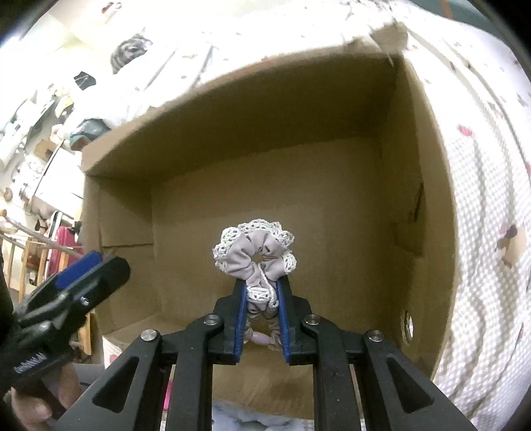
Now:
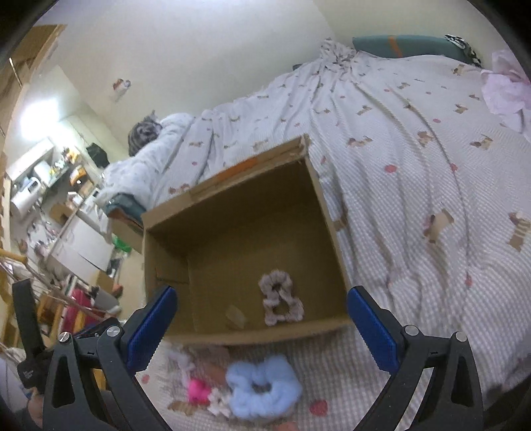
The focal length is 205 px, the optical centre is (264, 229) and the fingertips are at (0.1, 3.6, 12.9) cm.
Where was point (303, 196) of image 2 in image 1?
[365, 122]
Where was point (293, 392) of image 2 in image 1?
out of view
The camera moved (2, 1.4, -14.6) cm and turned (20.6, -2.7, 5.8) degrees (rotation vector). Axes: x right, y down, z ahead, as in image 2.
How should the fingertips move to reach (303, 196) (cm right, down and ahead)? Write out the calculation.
Same point in image 1: (365, 122)
Lens distortion: too large to triangulate
Depth by eye ≈ 29.8 cm
Right of the camera ≈ 5.9 cm
Down from the camera ≈ -5.0 cm
From the fingertips = (right, down, depth) − fingertips = (5.9, -5.0, 29.8) − (0.1, 3.6, 12.9) = (5.8, -8.6, 16.9) cm
Between the fingers? no
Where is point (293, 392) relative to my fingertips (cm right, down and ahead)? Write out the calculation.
Same point in image 1: out of view, so can't triangulate
Depth by eye ≈ 16.6 cm
Right of the camera ≈ 3.2 cm
Down from the camera ≈ 17.4 cm
From the fingertips = (right, down, depth) − fingertips = (3.2, 17.4, 16.6) − (0.1, 3.6, 12.9) = (3.1, 13.8, 3.7) cm
Between the fingers? no
